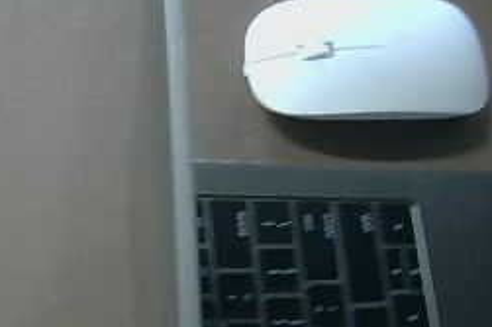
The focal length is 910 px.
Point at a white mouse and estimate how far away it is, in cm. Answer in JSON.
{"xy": [351, 55], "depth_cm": 38.8}
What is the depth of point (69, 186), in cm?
37.9
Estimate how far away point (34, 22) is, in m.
0.396
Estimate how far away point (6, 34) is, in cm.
39.2
